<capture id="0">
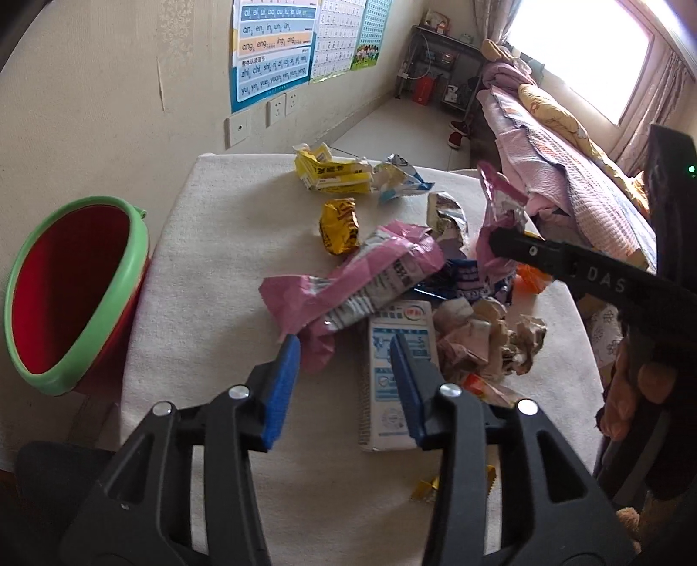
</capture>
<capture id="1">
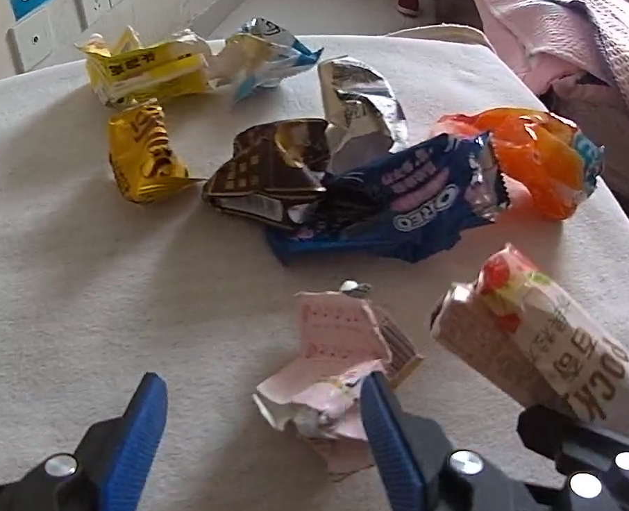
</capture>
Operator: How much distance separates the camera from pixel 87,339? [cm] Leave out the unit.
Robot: 17.1
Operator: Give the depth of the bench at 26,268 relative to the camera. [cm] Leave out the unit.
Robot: 18.4
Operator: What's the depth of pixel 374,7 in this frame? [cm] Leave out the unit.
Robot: 151.9
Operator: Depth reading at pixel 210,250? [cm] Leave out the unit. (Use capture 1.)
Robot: 20.7
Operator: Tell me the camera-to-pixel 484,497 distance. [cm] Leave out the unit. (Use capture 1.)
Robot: 6.6
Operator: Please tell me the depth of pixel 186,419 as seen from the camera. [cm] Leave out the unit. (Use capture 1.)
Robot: 16.0
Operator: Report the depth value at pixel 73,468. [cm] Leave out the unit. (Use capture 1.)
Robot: 6.4
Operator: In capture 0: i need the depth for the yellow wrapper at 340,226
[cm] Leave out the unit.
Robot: 24.2
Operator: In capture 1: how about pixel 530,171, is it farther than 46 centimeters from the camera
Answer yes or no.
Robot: no
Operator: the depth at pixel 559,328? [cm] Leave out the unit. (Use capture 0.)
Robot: 26.1
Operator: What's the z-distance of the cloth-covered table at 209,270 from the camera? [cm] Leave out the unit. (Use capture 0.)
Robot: 22.7
